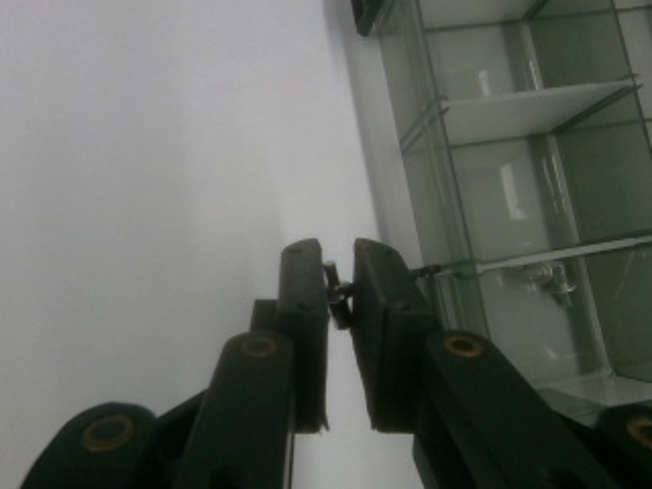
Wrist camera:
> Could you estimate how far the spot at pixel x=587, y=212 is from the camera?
That's 169mm.
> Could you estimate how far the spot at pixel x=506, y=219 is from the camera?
That's 174mm.
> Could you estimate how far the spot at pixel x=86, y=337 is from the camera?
That's 147mm.
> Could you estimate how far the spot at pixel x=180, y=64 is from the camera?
That's 163mm.
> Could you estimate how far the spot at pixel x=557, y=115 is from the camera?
That's 158mm.
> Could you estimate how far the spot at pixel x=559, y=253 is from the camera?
That's 138mm.
